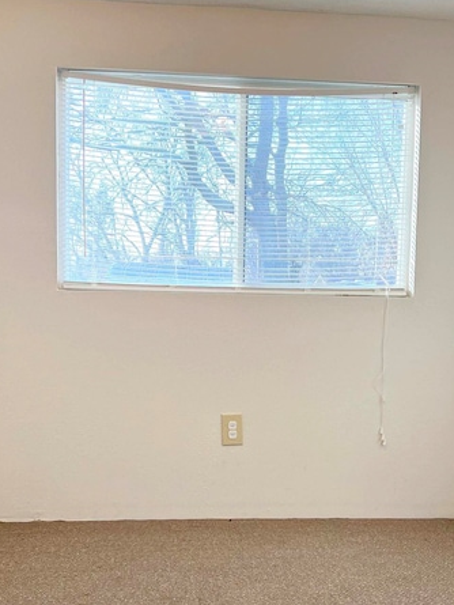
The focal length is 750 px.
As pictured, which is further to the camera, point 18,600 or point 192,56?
point 192,56

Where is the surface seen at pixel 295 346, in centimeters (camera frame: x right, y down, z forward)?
(32, 20, 344)

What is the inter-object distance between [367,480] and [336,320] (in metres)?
0.77

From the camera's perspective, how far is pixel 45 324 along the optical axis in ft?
11.0

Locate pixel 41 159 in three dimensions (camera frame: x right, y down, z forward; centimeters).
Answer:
(-81, -62, 336)

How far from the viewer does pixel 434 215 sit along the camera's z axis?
11.4 feet

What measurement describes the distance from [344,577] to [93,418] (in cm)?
134

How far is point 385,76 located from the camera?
3476mm

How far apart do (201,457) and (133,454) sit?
31 cm

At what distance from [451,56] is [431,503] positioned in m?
2.07

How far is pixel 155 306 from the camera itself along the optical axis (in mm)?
3395

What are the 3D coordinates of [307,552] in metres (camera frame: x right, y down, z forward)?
(0.32, 1.00, 2.92)

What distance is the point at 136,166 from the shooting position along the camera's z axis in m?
3.41

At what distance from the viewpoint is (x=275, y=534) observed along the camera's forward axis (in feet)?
10.3

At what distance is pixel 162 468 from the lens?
3375mm

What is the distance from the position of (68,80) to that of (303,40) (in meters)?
1.06

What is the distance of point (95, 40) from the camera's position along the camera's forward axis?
3.38 meters

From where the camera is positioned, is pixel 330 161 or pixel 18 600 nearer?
pixel 18 600

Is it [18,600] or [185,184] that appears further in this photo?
[185,184]

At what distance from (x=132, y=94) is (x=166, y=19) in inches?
13.9

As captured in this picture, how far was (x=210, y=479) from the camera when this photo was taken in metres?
3.39
